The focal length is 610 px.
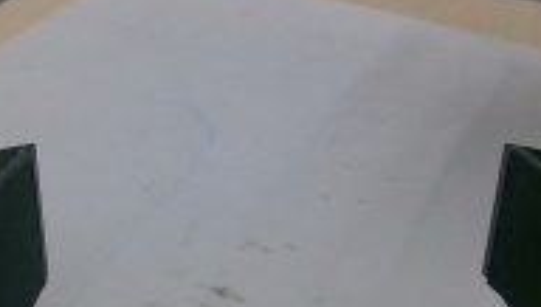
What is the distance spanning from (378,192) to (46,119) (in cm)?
21.3

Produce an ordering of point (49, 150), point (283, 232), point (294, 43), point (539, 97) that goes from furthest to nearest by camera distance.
point (294, 43) → point (539, 97) → point (49, 150) → point (283, 232)

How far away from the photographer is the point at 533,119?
41.0 cm

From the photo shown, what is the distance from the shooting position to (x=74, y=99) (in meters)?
0.403

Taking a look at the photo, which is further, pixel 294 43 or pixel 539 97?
pixel 294 43

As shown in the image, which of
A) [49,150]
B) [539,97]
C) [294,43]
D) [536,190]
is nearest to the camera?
[536,190]

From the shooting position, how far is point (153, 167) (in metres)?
0.356

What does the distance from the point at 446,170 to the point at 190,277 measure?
6.52 inches

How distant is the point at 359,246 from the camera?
1.043 ft

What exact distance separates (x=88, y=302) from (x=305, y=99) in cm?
20.3

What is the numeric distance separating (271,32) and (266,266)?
9.25 inches

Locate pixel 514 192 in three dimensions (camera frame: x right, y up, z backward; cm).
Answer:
(4.0, -0.7, -10.4)

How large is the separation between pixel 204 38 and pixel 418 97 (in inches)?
6.53

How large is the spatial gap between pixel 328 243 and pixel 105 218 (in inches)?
4.67

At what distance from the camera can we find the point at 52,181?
0.342 meters

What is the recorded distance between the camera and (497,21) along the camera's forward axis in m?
0.536

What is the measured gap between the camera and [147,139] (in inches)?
14.78

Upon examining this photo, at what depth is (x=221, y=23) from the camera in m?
0.492

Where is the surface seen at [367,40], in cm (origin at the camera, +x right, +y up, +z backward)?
(7.3, 8.6, -48.0)

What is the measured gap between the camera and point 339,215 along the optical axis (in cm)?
33.4

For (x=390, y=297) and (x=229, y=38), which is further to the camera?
(x=229, y=38)

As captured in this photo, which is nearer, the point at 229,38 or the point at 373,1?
the point at 229,38

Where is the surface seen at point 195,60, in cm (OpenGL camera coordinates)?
(-5.6, 6.8, -44.9)
